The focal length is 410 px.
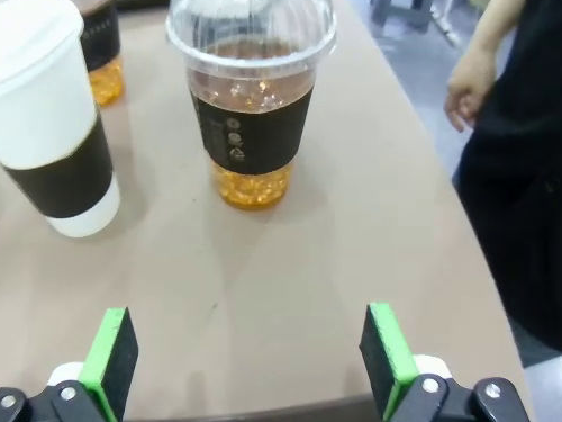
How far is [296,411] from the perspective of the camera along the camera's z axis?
210mm

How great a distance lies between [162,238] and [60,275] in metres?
0.083

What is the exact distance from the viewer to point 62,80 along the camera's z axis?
18.3 cm

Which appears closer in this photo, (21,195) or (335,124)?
(21,195)

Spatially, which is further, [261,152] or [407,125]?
[407,125]

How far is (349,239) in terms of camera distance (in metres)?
0.297

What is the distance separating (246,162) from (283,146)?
2.5 cm

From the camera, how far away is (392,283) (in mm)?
279

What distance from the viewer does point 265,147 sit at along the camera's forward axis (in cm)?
24.1

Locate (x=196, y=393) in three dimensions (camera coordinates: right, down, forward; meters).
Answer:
(-0.050, 0.112, 0.229)

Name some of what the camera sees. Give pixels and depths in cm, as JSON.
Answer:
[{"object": "white paper cup", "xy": [35, 106], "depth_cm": 17.6}]

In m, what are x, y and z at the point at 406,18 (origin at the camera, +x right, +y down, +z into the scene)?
(0.736, -1.097, 2.099)

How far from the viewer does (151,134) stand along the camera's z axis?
34.7 centimetres

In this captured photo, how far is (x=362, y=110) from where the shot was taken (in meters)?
0.378

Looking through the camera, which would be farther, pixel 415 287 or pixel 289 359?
pixel 415 287

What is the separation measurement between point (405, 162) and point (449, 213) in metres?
0.060

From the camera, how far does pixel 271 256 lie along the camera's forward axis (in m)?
0.287

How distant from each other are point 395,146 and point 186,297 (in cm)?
22.0
